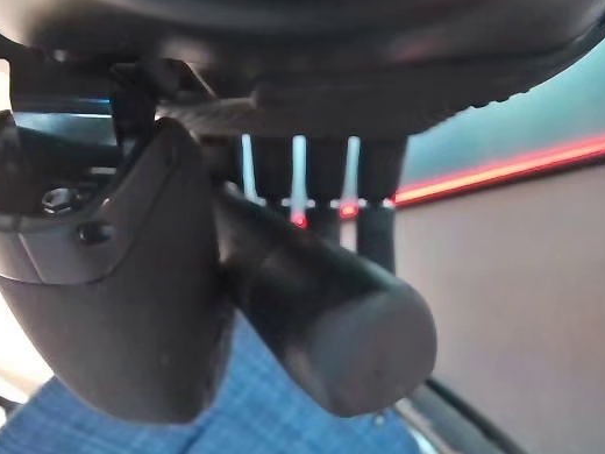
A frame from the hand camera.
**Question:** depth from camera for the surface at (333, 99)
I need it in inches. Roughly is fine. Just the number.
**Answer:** 3

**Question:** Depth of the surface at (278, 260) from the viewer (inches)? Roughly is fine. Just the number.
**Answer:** 3

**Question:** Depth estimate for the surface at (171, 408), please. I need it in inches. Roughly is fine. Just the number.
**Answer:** 3

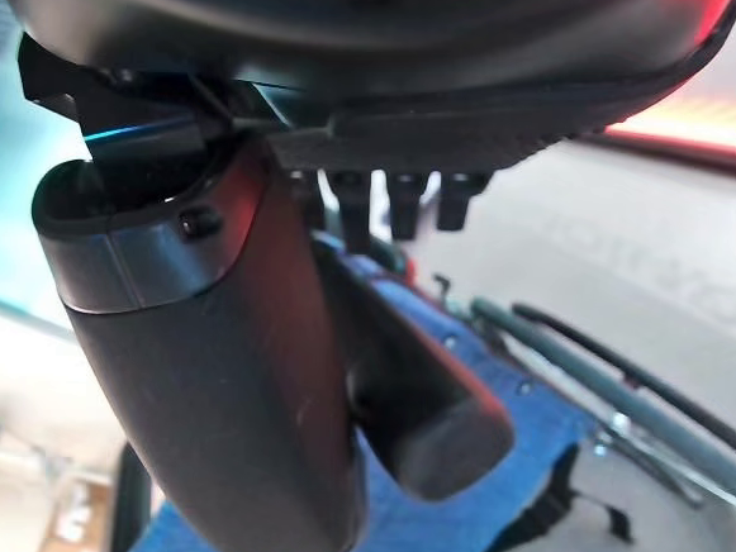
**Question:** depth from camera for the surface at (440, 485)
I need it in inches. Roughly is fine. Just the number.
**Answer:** 4

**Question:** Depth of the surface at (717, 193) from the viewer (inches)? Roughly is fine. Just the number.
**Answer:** 31

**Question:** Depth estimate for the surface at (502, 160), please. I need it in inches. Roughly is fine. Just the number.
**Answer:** 3

